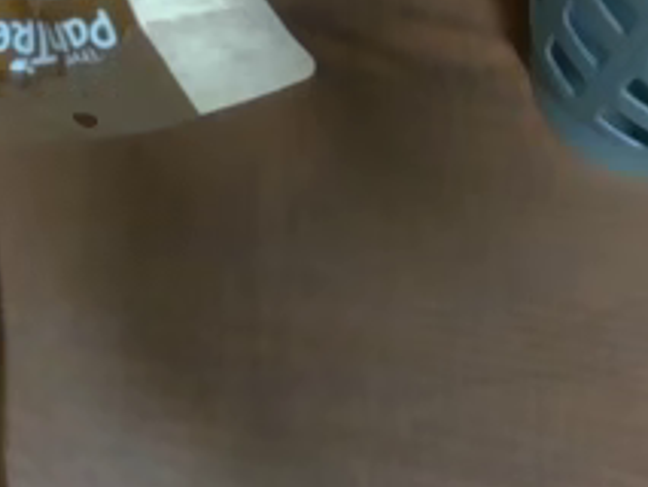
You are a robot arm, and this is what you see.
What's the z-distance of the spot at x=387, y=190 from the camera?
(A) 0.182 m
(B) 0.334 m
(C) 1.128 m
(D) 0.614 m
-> (B)
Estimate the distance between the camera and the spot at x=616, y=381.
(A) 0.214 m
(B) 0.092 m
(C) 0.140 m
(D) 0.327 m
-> (D)
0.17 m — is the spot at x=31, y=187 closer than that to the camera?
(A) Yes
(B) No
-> (B)
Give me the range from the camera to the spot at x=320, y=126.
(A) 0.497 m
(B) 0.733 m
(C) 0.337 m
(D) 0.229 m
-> (C)
